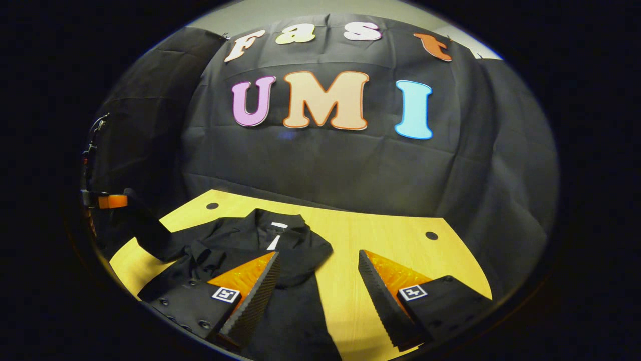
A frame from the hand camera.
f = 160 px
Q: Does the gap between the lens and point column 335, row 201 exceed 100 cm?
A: No.
